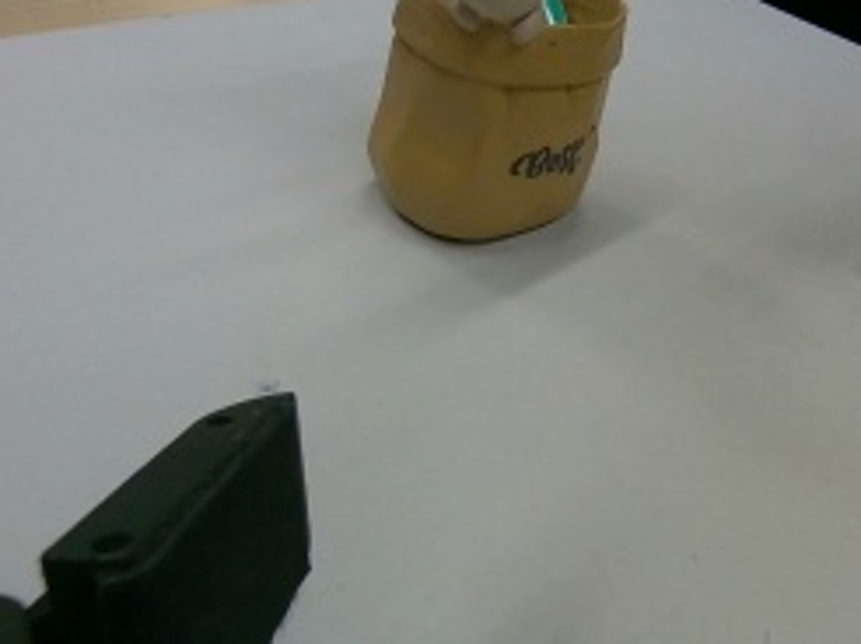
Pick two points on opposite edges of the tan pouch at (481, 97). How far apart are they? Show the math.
Actual size ≈ 7.3 cm
Opposite edges: (387, 79), (597, 120)
Apparent size = √((597 − 387)² + (120 − 79)²) = 214 px
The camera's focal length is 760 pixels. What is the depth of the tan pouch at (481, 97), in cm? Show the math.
Distance = focal length × actual size / apparent size = 760 × 7.3 / 214 = 25.9 cm
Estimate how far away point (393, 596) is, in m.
0.172
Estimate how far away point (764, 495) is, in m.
0.214
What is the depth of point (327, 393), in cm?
21.2
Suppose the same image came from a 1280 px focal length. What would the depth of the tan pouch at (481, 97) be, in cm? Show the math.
Distance = focal length × actual size / apparent size = 1280 × 7.3 / 214 = 43.7 cm
